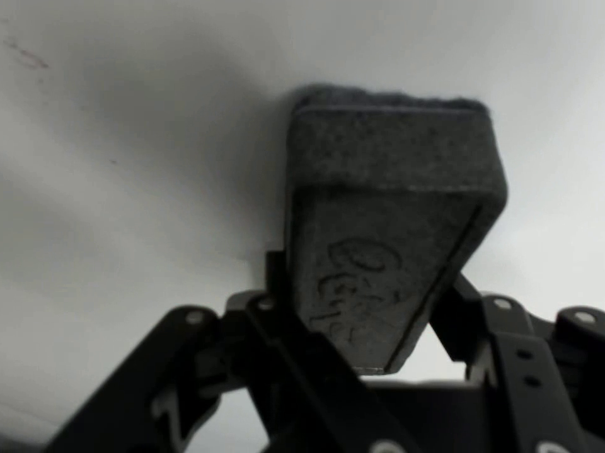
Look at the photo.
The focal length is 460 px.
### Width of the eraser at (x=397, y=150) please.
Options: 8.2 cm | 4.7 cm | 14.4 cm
4.7 cm

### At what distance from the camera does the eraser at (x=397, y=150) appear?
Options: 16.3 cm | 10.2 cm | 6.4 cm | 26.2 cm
10.2 cm

